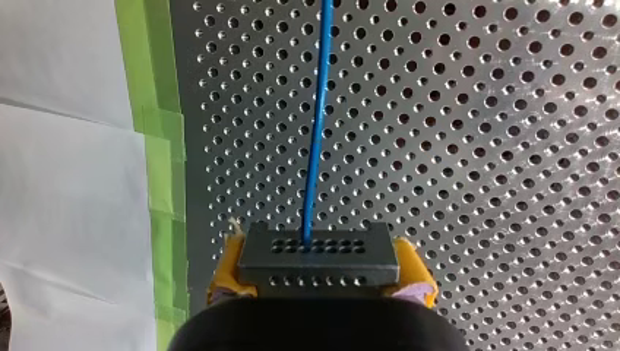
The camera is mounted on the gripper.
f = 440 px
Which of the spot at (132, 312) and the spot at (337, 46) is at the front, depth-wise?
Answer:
spot at (337, 46)
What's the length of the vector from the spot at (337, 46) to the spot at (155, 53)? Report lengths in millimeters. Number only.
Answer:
157
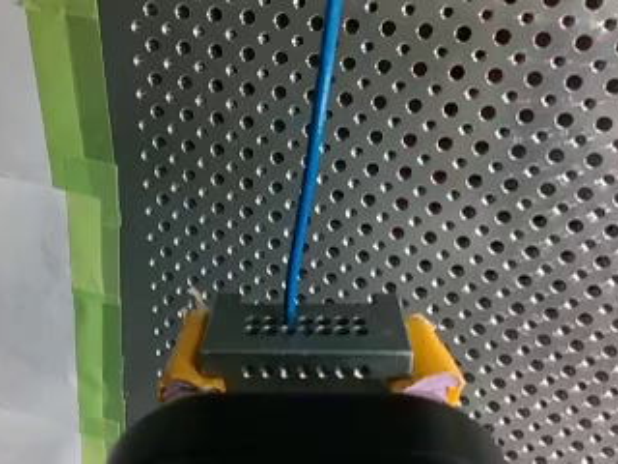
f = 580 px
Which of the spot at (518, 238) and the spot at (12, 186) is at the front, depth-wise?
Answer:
spot at (518, 238)
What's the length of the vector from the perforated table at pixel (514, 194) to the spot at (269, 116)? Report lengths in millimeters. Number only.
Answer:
153
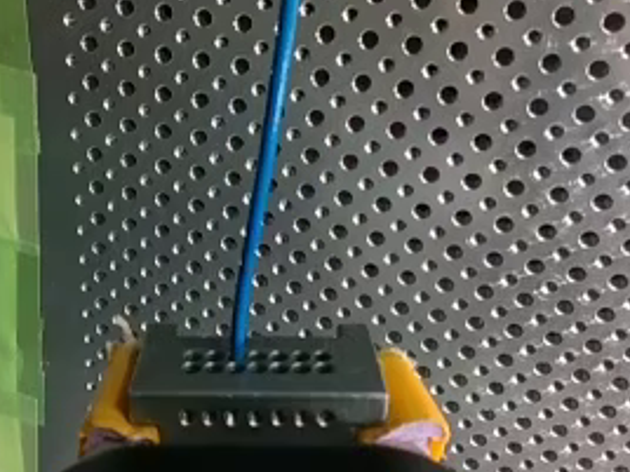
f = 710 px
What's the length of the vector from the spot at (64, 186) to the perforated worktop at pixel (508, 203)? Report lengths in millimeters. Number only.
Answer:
243
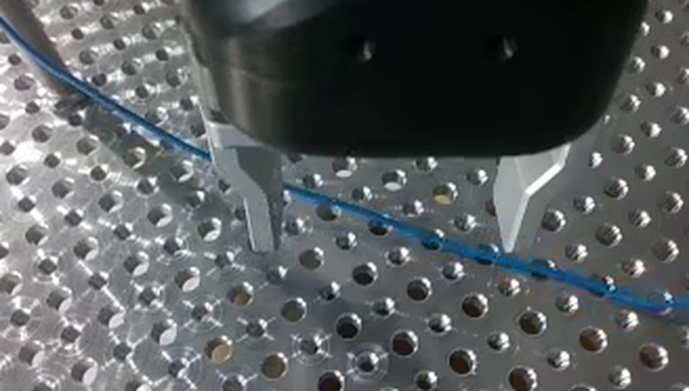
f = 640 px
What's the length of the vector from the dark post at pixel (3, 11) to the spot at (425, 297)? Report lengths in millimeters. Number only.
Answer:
175
